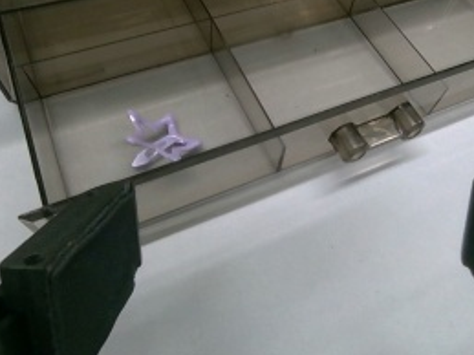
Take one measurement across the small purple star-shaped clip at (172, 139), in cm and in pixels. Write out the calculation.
Actual size ≈ 2.7 cm
Edge pixels: (127, 139), (198, 139)
Apparent size = 198 - 127 = 71 px
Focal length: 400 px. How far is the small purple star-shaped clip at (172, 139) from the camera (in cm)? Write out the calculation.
Distance = focal length * actual size / apparent size = 400 * 2.7 / 71 = 15.2 cm
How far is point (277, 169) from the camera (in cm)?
14.6
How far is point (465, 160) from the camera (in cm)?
16.0
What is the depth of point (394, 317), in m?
0.126
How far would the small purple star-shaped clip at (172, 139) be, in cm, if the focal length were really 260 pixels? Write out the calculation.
Distance = focal length * actual size / apparent size = 260 * 2.7 / 71 = 9.9 cm
